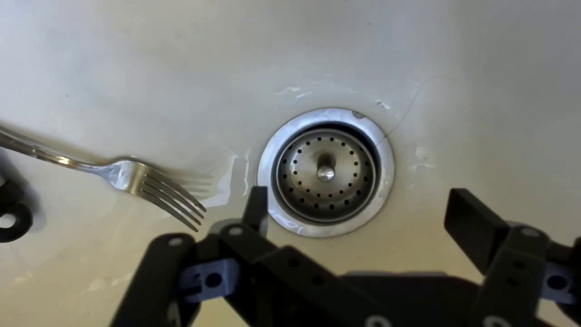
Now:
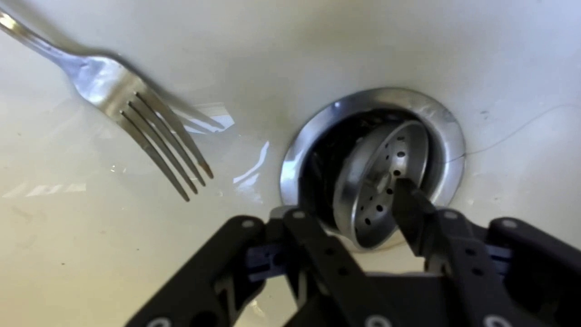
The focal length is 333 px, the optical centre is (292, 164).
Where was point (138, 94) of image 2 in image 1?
[147, 175]
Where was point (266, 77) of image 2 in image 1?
[222, 135]
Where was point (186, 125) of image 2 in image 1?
[185, 184]
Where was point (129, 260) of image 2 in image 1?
hidden
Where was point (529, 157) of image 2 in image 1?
[433, 121]
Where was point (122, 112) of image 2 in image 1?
[143, 190]
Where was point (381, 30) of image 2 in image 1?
[281, 80]
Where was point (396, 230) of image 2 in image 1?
[364, 207]
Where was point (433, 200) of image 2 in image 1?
[381, 176]
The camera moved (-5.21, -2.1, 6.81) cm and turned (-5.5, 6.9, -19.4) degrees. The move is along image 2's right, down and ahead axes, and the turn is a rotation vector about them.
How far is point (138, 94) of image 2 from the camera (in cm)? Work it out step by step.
Same point in image 1: (147, 175)
Lens distortion: small
Corrected for the turn = (147, 175) rotated by (5.5, -6.9, 19.4) degrees = (106, 84)
Shift in x = 106 − 138 = -32 px
Pixels from centre = 106 − 292 = -186 px
Depth = (focal length × move right − pixels from centre × move ahead) / shift = (333 × (-5.21) − (-186) × 6.81) / (-32) = (-1734.93 − (-1266.66)) / (-32) = -468.27 / (-32) = 14.6 cm
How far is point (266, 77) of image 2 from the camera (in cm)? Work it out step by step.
Same point in image 1: (222, 135)
Lens distortion: small
Corrected for the turn = (222, 135) rotated by (5.5, -6.9, 19.4) degrees = (198, 72)
Shift in x = 198 − 266 = -68 px
Pixels from centre = 198 − 292 = -94 px
Depth = (focal length × move right − pixels from centre × move ahead) / shift = (333 × (-5.21) − (-94) × 6.81) / (-68) = (-1734.93 − (-640.14)) / (-68) = -1094.79 / (-68) = 16.1 cm
